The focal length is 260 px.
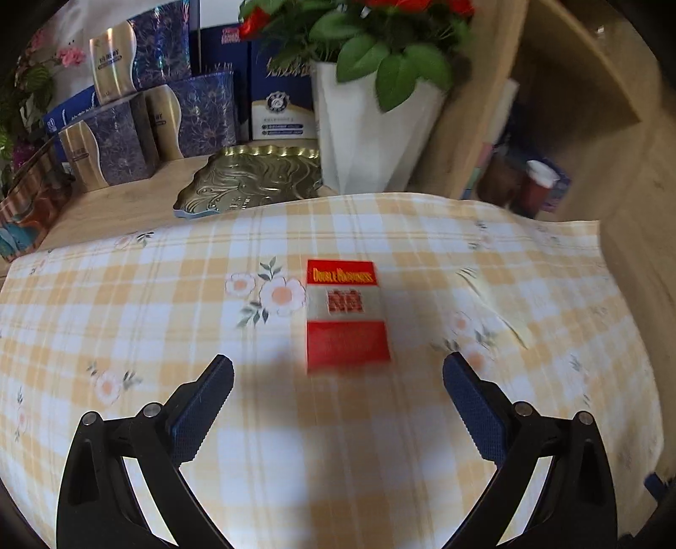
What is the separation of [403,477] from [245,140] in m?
0.558

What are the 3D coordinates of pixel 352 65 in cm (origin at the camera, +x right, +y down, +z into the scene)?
(1.2, -15.8, 14.2)

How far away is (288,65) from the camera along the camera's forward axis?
340 mm

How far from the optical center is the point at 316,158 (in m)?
0.416

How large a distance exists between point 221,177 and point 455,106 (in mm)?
354

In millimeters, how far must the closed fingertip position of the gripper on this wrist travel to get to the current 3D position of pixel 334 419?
64

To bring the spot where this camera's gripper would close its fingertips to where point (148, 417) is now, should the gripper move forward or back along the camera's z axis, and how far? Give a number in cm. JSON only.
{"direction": "back", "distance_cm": 7.4}

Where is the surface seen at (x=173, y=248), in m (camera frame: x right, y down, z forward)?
(-0.167, -0.034, 0.229)

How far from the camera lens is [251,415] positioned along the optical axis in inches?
5.94

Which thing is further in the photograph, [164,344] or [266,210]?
[266,210]

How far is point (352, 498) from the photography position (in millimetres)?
123

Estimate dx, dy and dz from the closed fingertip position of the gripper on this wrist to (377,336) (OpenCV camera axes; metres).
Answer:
(0.028, 0.003, 0.043)

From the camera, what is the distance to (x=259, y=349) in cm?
18.1

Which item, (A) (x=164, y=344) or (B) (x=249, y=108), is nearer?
(A) (x=164, y=344)

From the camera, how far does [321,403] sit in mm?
163

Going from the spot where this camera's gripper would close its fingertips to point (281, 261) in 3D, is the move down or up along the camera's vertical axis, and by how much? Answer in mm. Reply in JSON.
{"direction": "up", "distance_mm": 52}

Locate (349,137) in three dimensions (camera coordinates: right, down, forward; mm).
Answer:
(15, -161, 260)

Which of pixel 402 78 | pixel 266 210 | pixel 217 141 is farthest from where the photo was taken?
pixel 217 141

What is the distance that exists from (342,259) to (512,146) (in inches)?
23.88

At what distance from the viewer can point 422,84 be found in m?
0.185

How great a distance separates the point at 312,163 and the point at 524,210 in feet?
1.342

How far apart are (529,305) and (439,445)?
194 mm

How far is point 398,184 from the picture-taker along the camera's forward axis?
12.80 inches

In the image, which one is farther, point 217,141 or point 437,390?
point 217,141

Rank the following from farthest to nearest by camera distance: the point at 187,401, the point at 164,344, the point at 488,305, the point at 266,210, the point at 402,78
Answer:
the point at 266,210, the point at 488,305, the point at 164,344, the point at 402,78, the point at 187,401

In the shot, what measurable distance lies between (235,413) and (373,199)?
10.38 inches

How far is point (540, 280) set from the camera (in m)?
0.264
